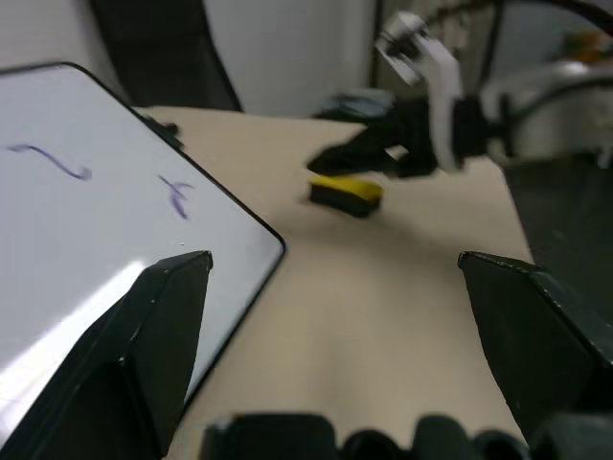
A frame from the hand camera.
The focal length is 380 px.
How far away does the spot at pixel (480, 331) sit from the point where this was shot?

approx. 9.2 centimetres

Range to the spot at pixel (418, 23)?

approx. 25.7 centimetres

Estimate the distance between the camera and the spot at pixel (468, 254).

approx. 10.2 centimetres

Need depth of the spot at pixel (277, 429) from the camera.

approx. 5.1 centimetres

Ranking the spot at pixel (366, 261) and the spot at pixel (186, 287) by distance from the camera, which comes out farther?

the spot at pixel (366, 261)

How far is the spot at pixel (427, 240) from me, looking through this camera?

approx. 33.6 centimetres

